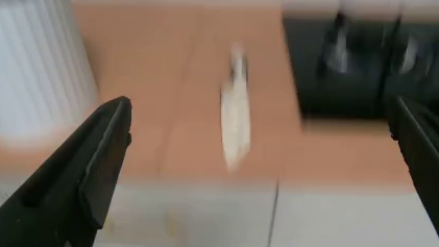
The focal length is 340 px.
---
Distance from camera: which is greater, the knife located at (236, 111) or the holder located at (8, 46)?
the knife

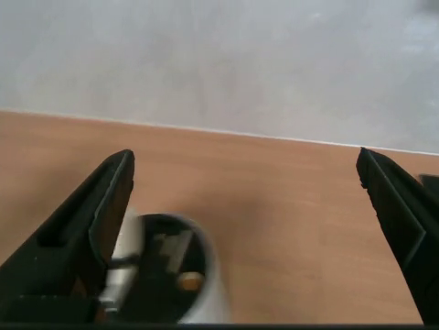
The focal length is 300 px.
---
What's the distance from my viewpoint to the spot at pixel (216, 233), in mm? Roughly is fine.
approx. 592 mm

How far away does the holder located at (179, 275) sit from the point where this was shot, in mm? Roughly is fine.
approx. 324 mm

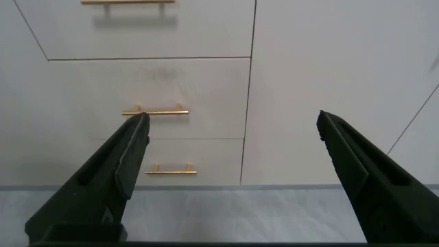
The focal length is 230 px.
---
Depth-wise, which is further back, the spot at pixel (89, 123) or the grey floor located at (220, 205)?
the grey floor located at (220, 205)

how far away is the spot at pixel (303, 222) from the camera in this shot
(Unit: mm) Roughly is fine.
approx. 733 mm

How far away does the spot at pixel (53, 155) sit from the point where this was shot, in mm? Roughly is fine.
approx. 672 mm

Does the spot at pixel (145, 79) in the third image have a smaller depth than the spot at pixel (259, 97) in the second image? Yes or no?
yes

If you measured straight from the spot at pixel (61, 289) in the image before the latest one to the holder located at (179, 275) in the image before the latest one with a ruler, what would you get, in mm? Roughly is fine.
approx. 270 mm

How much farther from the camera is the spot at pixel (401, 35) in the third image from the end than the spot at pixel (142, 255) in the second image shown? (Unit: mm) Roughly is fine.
340 mm

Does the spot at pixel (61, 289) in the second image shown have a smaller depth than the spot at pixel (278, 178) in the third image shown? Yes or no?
yes

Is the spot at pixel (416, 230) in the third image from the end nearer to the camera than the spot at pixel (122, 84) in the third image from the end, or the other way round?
the spot at pixel (416, 230) in the third image from the end

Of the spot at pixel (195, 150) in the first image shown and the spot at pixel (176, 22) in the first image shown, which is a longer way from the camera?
the spot at pixel (176, 22) in the first image shown

